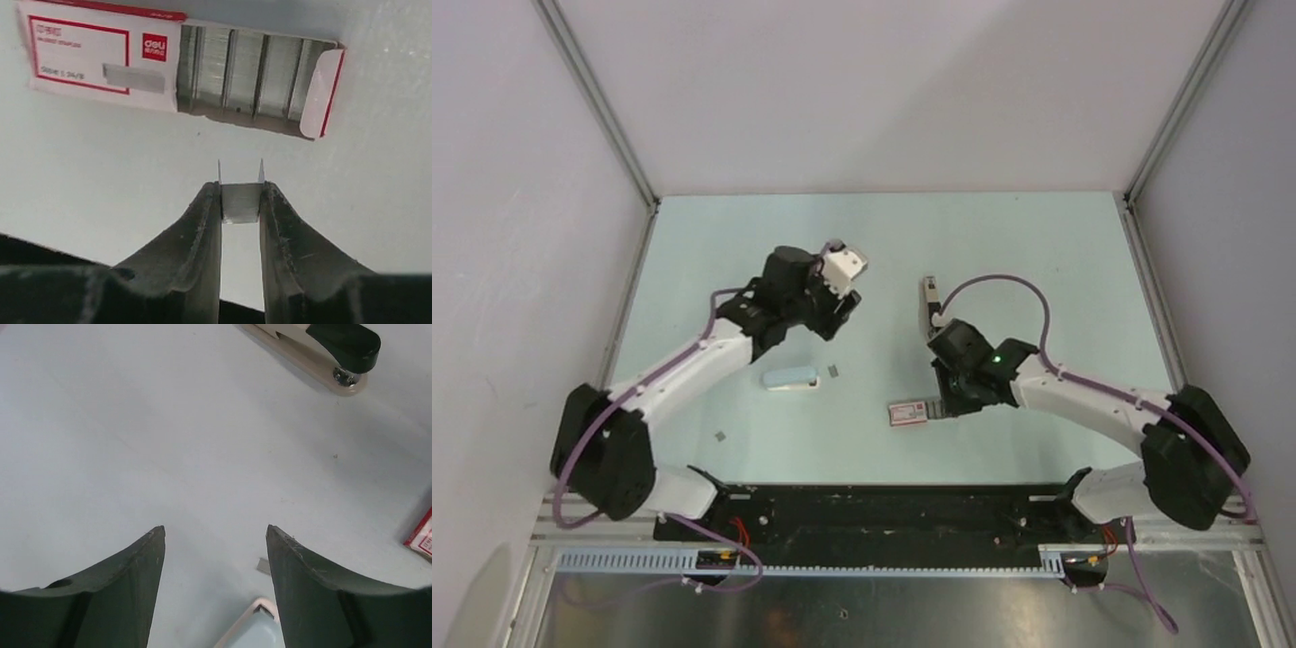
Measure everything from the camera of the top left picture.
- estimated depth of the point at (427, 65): 160 mm
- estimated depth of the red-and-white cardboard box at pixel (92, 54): 176 mm
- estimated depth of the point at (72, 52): 178 mm
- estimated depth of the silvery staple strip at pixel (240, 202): 143 mm
